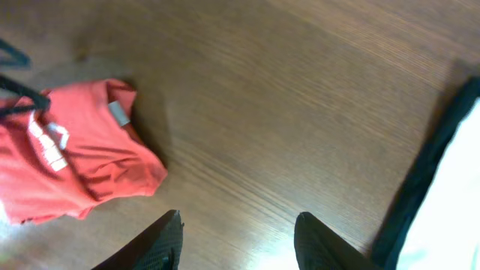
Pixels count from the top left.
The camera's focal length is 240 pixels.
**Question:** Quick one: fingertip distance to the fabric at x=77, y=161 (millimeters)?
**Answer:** 312

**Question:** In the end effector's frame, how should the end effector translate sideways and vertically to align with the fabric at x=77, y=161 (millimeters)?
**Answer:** 215 to the left and 96 down

